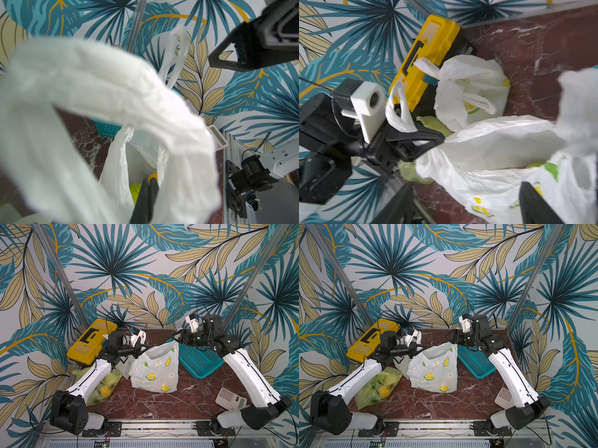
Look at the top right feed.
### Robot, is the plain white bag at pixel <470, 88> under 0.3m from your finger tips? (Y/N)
N

